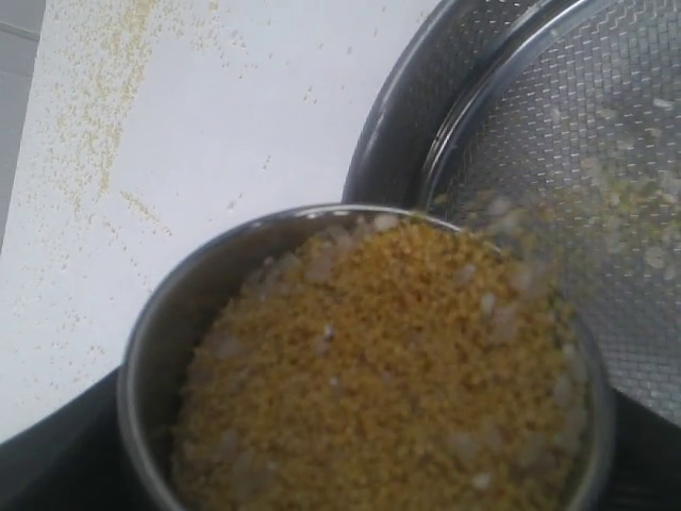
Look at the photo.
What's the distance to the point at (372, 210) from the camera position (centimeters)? Maybe 10.7 centimeters.
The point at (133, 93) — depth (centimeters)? I'd say 35.3 centimeters.
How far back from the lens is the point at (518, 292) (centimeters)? Around 9.2 centimeters.
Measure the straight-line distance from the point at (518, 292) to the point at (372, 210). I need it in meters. About 0.032 meters, straight-line.
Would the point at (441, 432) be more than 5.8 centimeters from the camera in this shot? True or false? True
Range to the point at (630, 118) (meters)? The depth is 0.154 meters.
